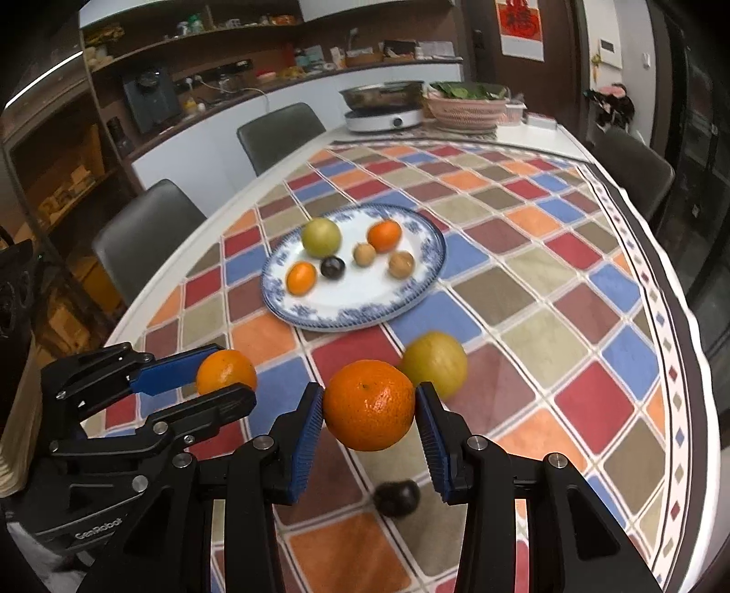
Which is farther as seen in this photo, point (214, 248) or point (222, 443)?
point (214, 248)

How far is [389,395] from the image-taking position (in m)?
0.11

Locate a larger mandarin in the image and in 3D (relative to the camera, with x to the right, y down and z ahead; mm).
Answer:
[368,404], at (0, 34, 103)

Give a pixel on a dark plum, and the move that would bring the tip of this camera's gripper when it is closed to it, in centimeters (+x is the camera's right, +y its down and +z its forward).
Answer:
(397, 497), offset (1.6, 7.6, 1.7)

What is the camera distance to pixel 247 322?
298mm

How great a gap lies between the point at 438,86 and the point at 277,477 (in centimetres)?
96.8

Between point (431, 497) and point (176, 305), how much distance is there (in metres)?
0.41

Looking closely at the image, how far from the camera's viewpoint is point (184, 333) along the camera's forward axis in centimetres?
30.7

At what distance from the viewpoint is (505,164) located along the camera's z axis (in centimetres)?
46.7

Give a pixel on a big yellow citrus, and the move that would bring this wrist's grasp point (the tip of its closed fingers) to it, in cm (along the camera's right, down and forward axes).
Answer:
(435,363), offset (4.3, -0.4, 5.3)

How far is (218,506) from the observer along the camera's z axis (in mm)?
172

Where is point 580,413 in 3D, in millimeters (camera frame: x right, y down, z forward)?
(171, 80, 171)

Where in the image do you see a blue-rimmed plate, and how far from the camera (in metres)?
[434, 269], 0.278 metres

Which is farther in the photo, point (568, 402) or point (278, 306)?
point (278, 306)

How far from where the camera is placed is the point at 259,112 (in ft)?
3.44

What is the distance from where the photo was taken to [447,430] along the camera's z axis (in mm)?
81

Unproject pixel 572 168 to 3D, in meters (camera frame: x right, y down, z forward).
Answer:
(0.460, -0.331, 0.447)

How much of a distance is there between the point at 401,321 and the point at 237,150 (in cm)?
123.9

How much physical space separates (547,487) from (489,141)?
0.76 meters

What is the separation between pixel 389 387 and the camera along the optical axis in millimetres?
108

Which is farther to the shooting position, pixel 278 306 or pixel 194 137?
pixel 194 137
